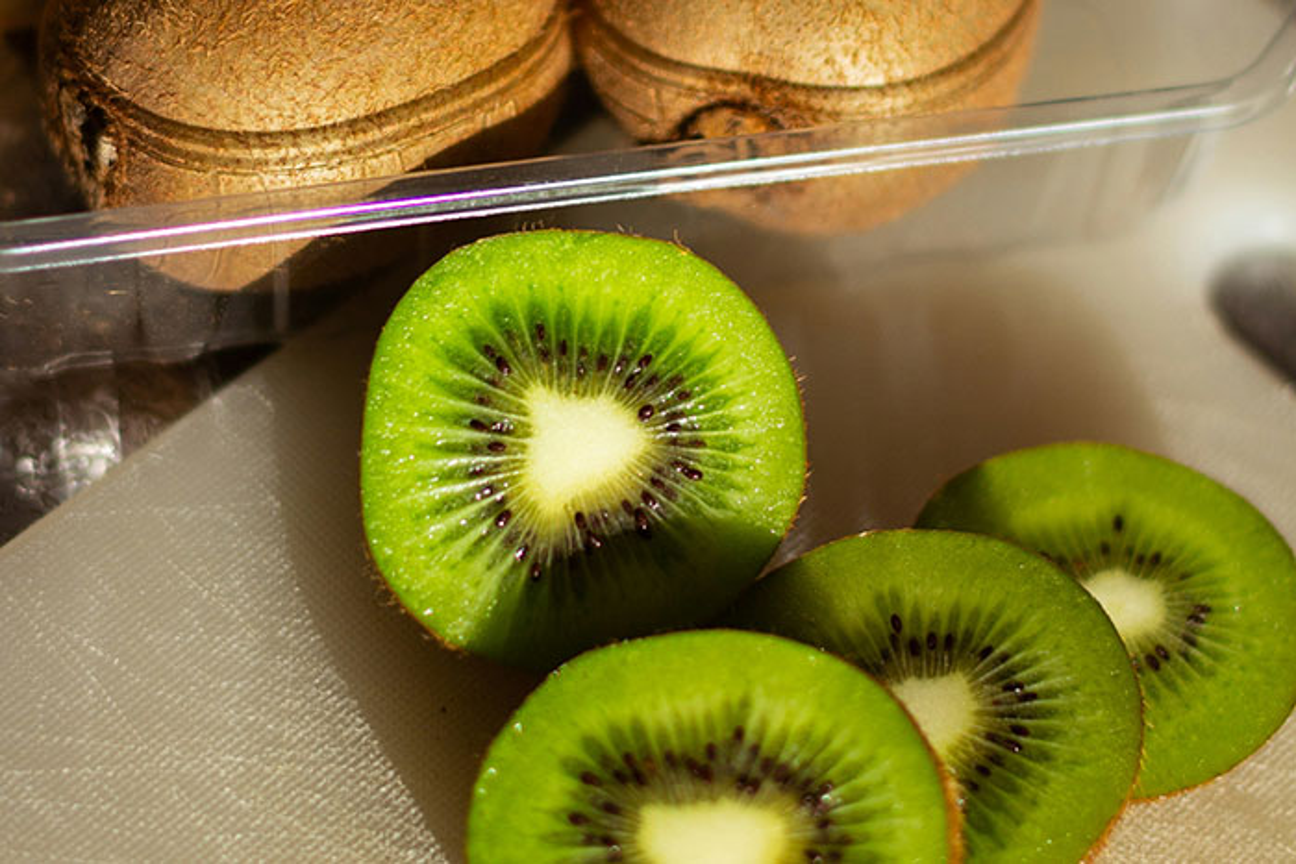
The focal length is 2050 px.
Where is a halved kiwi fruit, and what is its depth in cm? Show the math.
Location: (576, 443)
Edges: (369, 535), (780, 354)
Size in the image = √((780 − 369)² + (535 − 354)²) = 449 px
Physical size ≈ 4.9 cm
Depth = focal length × physical size / size in the image = 2050 × 4.9 / 449 = 22.4 cm
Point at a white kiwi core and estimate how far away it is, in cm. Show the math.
Location: (578, 450)
Edges: (534, 506), (619, 402)
Size in the image = √((619 − 534)² + (506 − 402)²) = 134 px
Physical size ≈ 1.5 cm
Depth = focal length × physical size / size in the image = 2050 × 1.5 / 134 = 22.9 cm
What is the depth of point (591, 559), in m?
0.22
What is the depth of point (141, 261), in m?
0.24
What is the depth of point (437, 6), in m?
0.24
